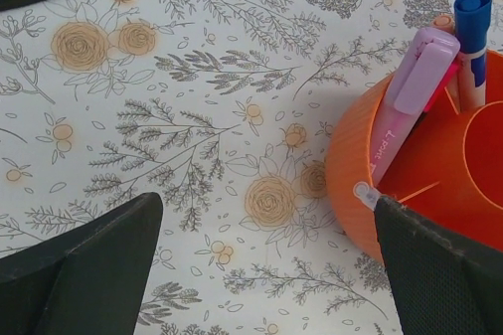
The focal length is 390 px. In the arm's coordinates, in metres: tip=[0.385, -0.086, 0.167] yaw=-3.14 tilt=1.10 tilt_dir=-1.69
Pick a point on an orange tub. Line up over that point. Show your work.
Orange tub: pixel (491, 172)
Where the gripper would land: (220, 221)
Error right in the image ≈ 0.162 m
Error up in the image ≈ 0.029 m
Image right, in the arm's axes = (cos(yaw), sin(yaw)) = (cos(-3.14), sin(-3.14)) = (-1.000, -0.002)
Image up, in the arm's axes = (-sin(yaw), cos(yaw)) = (0.002, -1.000)
Move = error right · image right + error up · image up = 0.162 · (-1.000, -0.002) + 0.029 · (0.002, -1.000) = (-0.162, -0.029) m
Goal = tip + move = (0.385, -0.086) + (-0.162, -0.029) = (0.223, -0.115) m
Distance to move = √((-0.162)² + (-0.029)²) = 0.165 m
Lined up to begin with (within 0.02 m)? 0.165 ≥ 0.02, so no
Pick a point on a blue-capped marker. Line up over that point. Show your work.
Blue-capped marker: pixel (471, 8)
Where the gripper would land: (220, 221)
Error right in the image ≈ 0.102 m
Error up in the image ≈ 0.098 m
Image right, in the arm's axes = (cos(yaw), sin(yaw)) = (cos(-3.14), sin(-3.14)) = (-1.000, -0.002)
Image up, in the arm's axes = (-sin(yaw), cos(yaw)) = (0.002, -1.000)
Move = error right · image right + error up · image up = 0.102 · (-1.000, -0.002) + 0.098 · (0.002, -1.000) = (-0.102, -0.098) m
Goal = tip + move = (0.385, -0.086) + (-0.102, -0.098) = (0.283, -0.184) m
Distance to move = √((-0.102)² + (-0.098)²) = 0.141 m
Lined up to begin with (within 0.02 m)? 0.141 ≥ 0.02, so no
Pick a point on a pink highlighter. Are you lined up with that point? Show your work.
Pink highlighter: pixel (419, 79)
Where the gripper would land: (220, 221)
Error right in the image ≈ 0.088 m
Error up in the image ≈ 0.070 m
Image right, in the arm's axes = (cos(yaw), sin(yaw)) = (cos(-3.14), sin(-3.14)) = (-1.000, -0.002)
Image up, in the arm's axes = (-sin(yaw), cos(yaw)) = (0.002, -1.000)
Move = error right · image right + error up · image up = 0.088 · (-1.000, -0.002) + 0.070 · (0.002, -1.000) = (-0.088, -0.070) m
Goal = tip + move = (0.385, -0.086) + (-0.088, -0.070) = (0.297, -0.156) m
Distance to move = √((-0.088)² + (-0.070)²) = 0.112 m
Lined up (within 0.02 m)? 0.112 ≥ 0.02, so no
